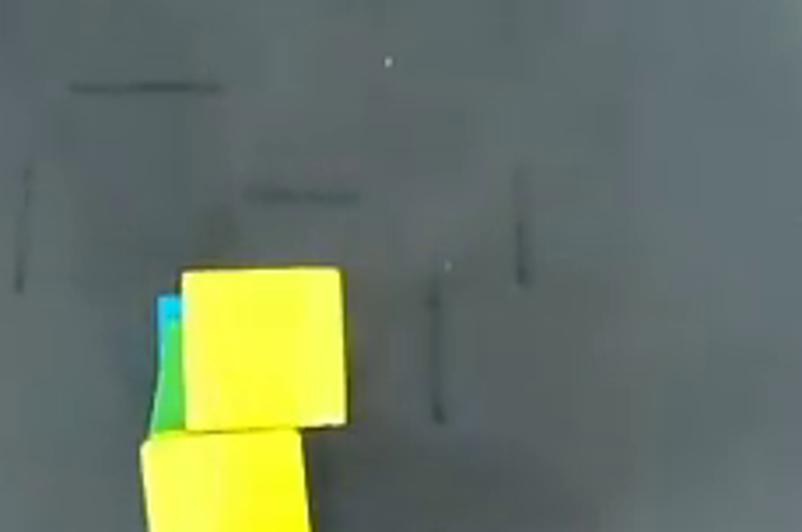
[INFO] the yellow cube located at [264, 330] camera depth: 137 mm
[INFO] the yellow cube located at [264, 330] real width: 29 mm
